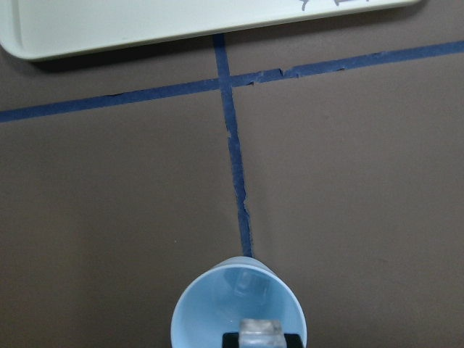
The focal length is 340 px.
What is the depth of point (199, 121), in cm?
28.3
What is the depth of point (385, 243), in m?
0.270
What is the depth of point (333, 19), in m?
0.283
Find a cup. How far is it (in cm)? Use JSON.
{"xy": [239, 289], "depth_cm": 26.4}
